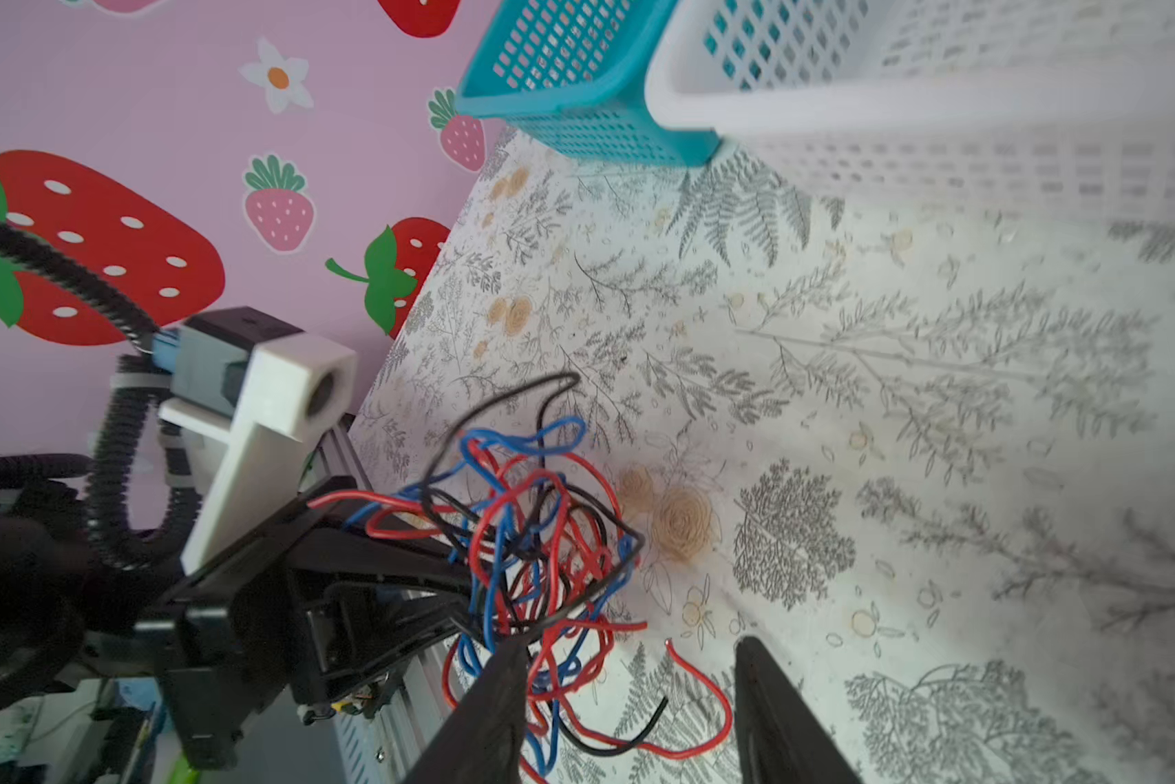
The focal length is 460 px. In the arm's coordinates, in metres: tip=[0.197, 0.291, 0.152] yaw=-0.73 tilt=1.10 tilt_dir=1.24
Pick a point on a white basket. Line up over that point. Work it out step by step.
White basket: pixel (1067, 107)
Spot straight below the gripper: (828, 667)
Gap right in the image ≈ 0.108 m
Gap up in the image ≈ 0.106 m
Image right, in the arm's axes = (cos(yaw), sin(yaw)) = (cos(-0.73), sin(-0.73)) = (0.745, -0.667)
Image up, in the arm's axes = (-sin(yaw), cos(yaw)) = (0.667, 0.745)
Move = gap right × image right + gap up × image up = 0.108 × (0.745, -0.667) + 0.106 × (0.667, 0.745) = (0.151, 0.007) m
Goal = tip + move = (0.197, 0.291) + (0.151, 0.007) = (0.348, 0.298) m
Length of the move = √(0.151² + 0.007²) = 0.151 m
Already lined up (within 0.02 m)? 0.151 ≥ 0.02, so no
